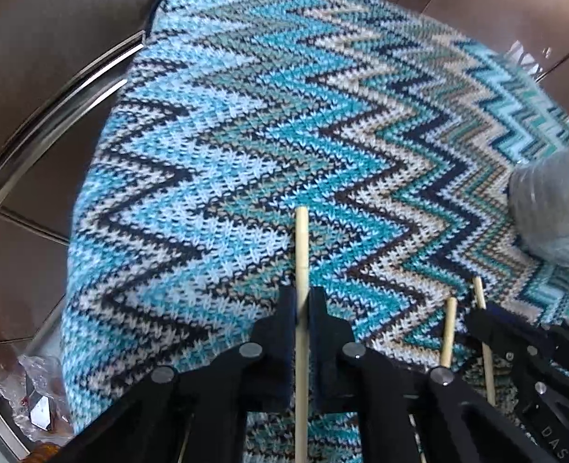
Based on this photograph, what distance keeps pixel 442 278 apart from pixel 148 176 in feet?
0.56

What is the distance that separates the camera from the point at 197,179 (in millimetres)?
133

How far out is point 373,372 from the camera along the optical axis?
0.07m

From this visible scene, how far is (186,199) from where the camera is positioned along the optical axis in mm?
130

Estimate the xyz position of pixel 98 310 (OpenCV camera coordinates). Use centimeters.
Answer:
(-8.9, 3.8, 11.1)

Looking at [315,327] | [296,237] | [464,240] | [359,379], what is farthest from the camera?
[464,240]

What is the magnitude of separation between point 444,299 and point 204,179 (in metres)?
0.15

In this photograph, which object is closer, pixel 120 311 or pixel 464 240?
pixel 120 311

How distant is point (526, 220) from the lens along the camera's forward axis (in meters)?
0.15

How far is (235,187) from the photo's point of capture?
0.14 metres

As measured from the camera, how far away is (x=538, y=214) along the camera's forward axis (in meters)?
0.14

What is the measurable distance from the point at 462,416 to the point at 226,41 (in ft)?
0.70

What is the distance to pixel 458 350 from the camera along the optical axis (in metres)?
0.14

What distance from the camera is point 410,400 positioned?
6.3 centimetres

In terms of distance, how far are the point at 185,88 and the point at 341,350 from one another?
0.15m

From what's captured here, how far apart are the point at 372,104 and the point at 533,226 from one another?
150 mm

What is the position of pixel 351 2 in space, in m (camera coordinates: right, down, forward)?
(0.054, -0.198, 0.183)

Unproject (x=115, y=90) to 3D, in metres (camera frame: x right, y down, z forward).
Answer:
(-0.162, -0.129, 0.210)

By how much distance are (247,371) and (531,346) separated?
148 mm

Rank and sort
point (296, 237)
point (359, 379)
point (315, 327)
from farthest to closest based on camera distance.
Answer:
point (296, 237), point (315, 327), point (359, 379)

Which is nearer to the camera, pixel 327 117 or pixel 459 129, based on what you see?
pixel 327 117

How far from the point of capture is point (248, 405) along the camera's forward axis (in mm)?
70

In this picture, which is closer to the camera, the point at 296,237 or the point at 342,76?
the point at 296,237
